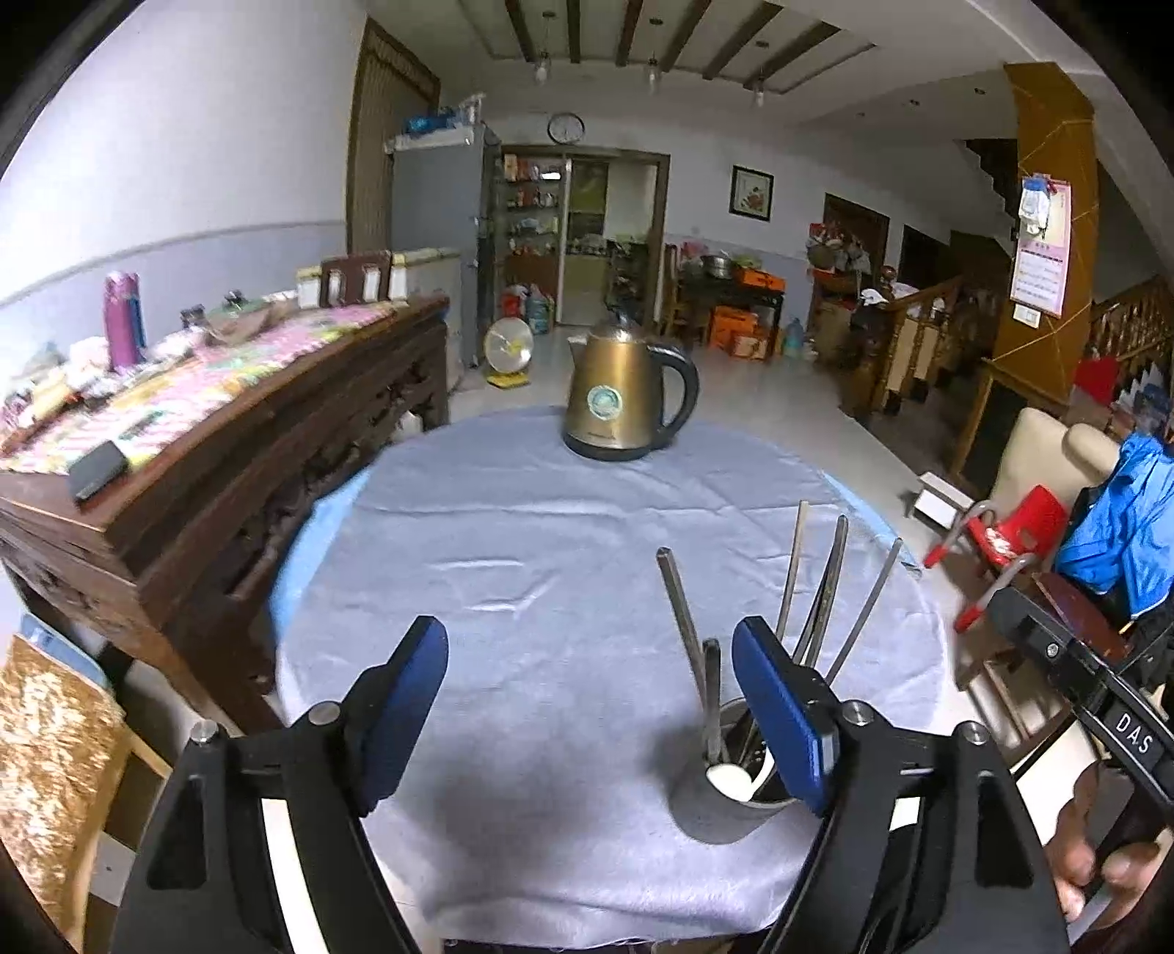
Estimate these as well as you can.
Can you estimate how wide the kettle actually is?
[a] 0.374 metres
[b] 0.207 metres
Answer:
[b]
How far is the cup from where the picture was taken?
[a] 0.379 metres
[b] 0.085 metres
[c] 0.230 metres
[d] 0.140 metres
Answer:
[c]
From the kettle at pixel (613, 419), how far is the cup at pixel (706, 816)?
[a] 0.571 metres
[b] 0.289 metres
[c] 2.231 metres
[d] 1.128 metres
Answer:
[a]
